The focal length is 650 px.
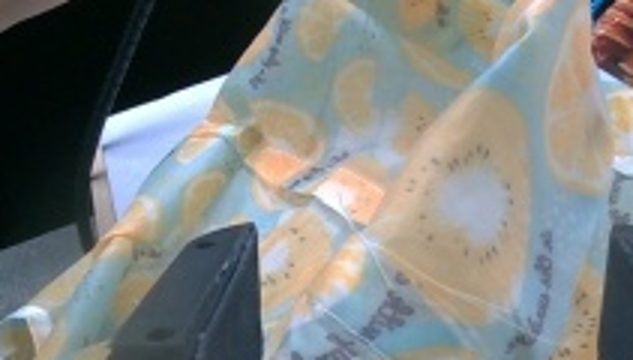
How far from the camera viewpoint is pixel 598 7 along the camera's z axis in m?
0.378

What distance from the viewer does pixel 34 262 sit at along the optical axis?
1762 millimetres

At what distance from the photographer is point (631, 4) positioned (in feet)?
1.199

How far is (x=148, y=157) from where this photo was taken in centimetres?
51.4

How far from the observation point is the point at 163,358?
0.069m

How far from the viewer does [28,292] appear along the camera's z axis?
65.43 inches

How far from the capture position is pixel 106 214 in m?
0.471
